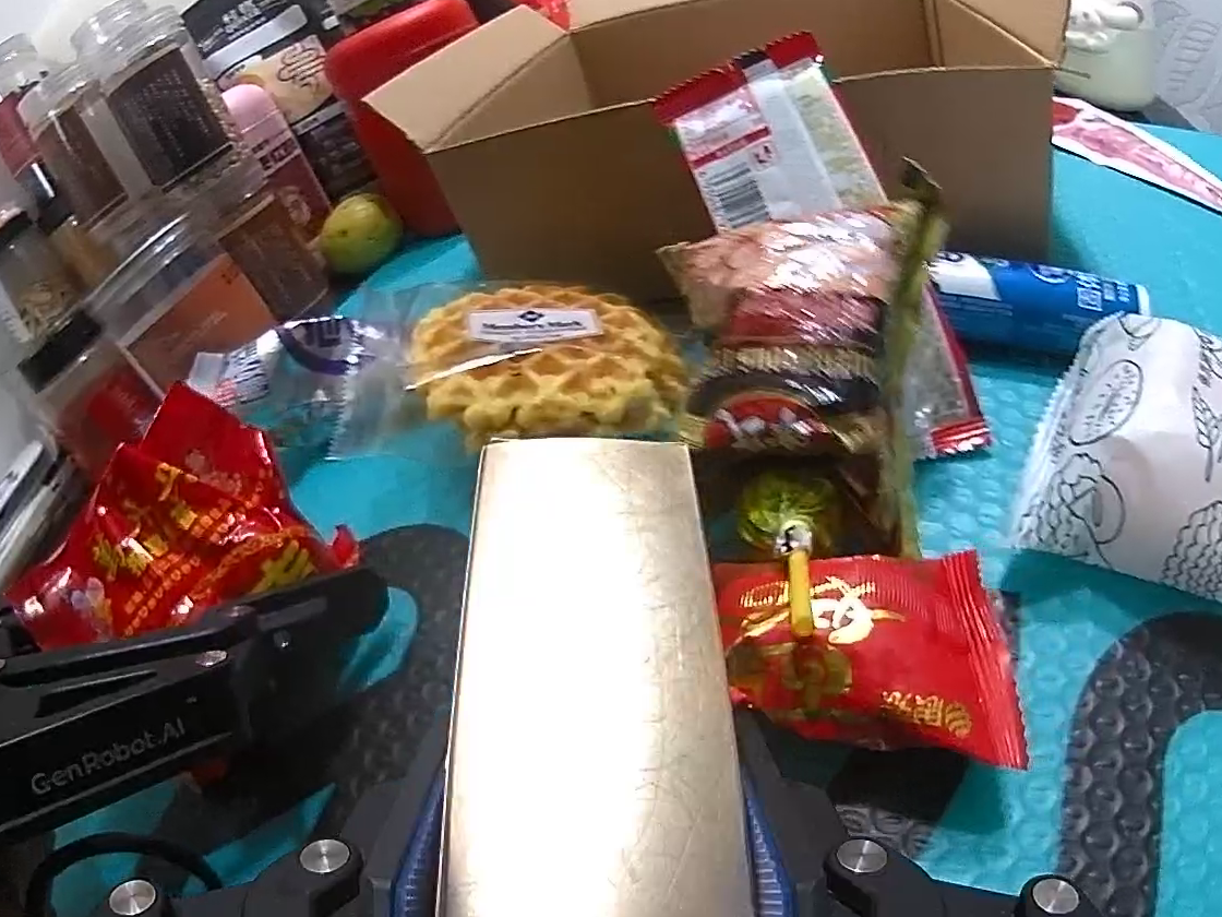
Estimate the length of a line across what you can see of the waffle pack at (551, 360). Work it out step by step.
Physical size ≈ 8.6 cm
Edges: (410, 371), (679, 351)
Apparent size = √((679 - 410)² + (371 - 351)²) = 270 px
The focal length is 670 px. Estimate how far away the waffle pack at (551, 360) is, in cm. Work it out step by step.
Depth = focal length × physical size / apparent size = 670 × 8.6 / 270 = 21.3 cm
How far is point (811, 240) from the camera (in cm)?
13.4
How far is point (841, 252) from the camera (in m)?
0.129
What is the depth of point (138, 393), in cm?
31.4
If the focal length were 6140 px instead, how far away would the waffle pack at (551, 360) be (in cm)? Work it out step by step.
Depth = focal length × physical size / apparent size = 6140 × 8.6 / 270 = 195.6 cm
